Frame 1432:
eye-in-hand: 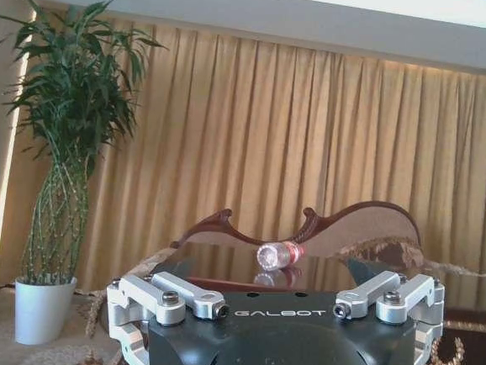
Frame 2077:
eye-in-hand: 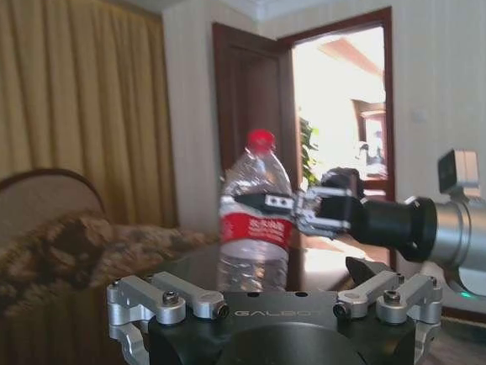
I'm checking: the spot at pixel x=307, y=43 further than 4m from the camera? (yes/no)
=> no
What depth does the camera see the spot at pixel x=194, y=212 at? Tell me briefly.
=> Close to 2.57m.
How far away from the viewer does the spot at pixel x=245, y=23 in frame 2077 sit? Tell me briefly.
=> Looks like 2.75m.
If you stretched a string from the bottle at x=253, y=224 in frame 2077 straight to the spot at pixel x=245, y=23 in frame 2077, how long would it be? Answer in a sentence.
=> They're about 2.75m apart.
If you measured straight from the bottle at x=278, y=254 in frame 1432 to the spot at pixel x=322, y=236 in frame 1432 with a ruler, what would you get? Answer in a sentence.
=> I get 1.56m.
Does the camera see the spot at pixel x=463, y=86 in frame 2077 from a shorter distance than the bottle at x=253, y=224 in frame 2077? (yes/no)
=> no
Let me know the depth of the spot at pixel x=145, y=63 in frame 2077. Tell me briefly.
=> Depth: 2.95m.
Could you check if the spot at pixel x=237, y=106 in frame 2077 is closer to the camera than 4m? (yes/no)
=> yes
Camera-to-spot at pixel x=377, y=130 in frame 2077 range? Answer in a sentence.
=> The camera is 2.48m from the spot at pixel x=377, y=130 in frame 2077.
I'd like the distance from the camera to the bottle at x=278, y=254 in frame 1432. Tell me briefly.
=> Estimated at 0.75m.
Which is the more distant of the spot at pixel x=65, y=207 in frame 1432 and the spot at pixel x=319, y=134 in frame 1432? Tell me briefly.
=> Looks like the spot at pixel x=319, y=134 in frame 1432.
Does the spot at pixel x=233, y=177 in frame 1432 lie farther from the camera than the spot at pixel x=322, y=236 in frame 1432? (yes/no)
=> yes
